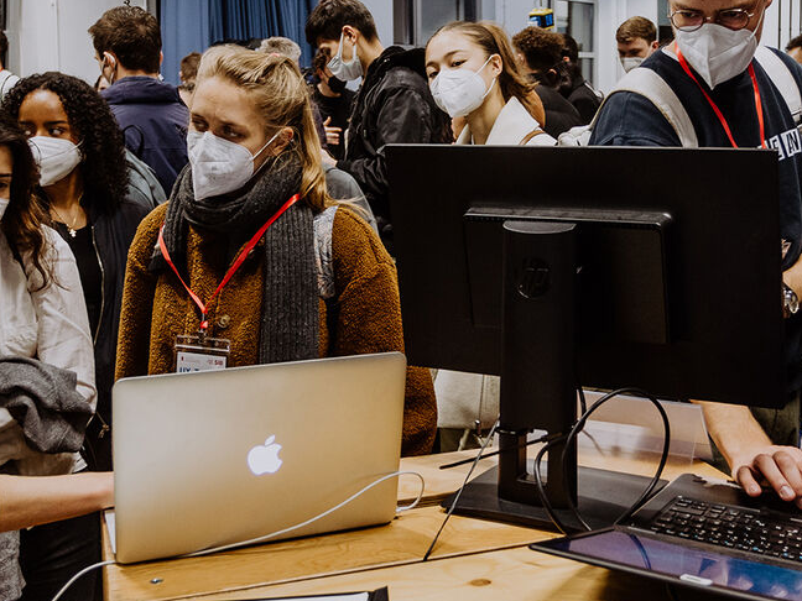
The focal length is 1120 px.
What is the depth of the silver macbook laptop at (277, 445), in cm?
143.4
